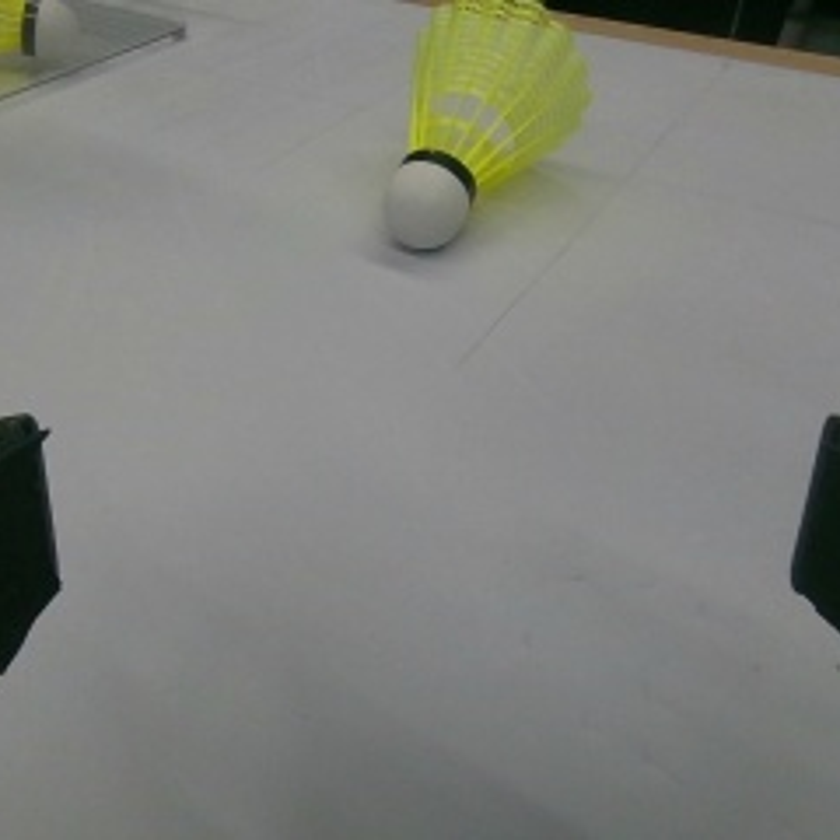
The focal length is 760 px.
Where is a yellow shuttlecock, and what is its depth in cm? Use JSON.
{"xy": [502, 96], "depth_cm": 23.9}
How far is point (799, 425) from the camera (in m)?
0.19
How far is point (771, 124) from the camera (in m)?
0.32
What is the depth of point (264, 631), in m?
0.15
